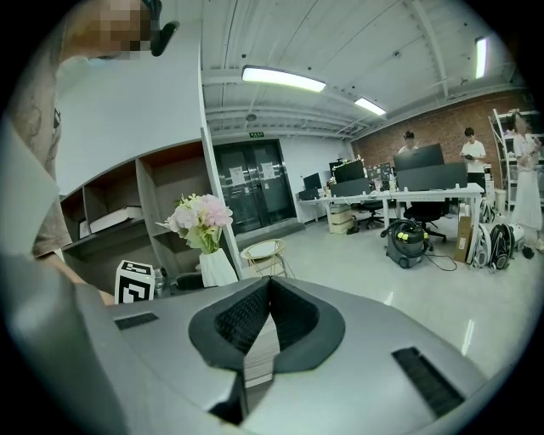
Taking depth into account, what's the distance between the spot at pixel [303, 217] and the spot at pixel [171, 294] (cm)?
375.2 cm

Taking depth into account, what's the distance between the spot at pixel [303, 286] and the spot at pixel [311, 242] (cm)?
258.6 cm

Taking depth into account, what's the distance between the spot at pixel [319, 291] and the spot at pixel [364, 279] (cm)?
154.5 cm

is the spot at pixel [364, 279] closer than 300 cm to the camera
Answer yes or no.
yes

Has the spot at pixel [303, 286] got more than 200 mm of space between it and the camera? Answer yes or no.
no

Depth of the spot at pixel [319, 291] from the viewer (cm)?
7.6 cm

